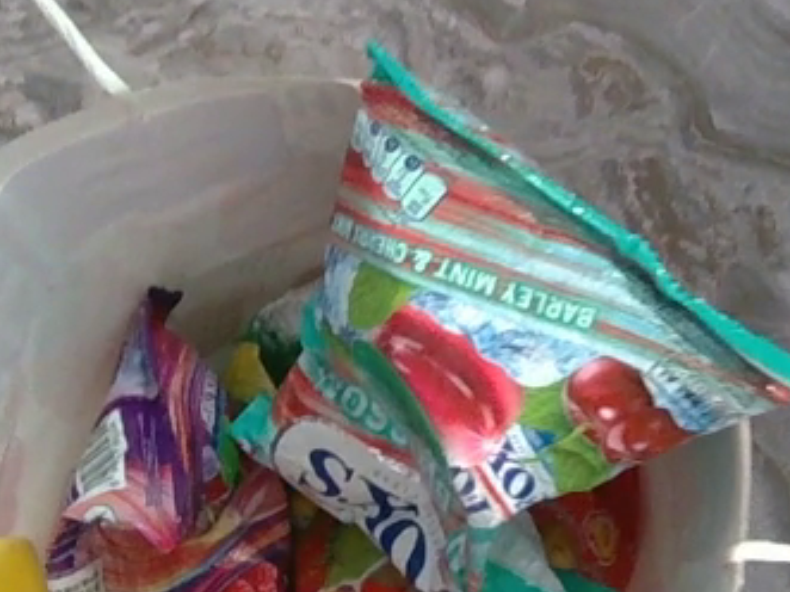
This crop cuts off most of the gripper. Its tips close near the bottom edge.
So is the teal-white packet at x=502, y=342 left of the fingers, or right of them?
Answer:
Right
How far to go forward till I'm level with the paper bag at x=25, y=297?
Answer:
Approximately 0.169 m
Which way should the end effector shift to line up with the paper bag at x=25, y=297, left or right?
Answer:
Left
